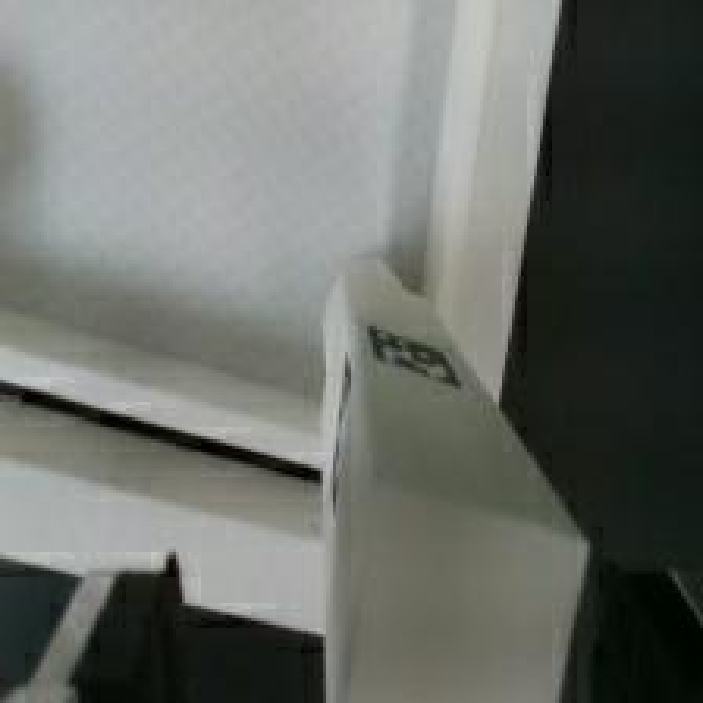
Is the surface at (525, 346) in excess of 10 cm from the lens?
Yes.
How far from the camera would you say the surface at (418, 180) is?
18.8 cm.
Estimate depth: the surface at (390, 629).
6.8 cm.
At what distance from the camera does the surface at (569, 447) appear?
20.9 cm.
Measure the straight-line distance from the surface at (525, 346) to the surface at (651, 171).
6.2 cm.
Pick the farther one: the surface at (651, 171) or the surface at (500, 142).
The surface at (651, 171).
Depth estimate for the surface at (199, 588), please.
17.5 cm.
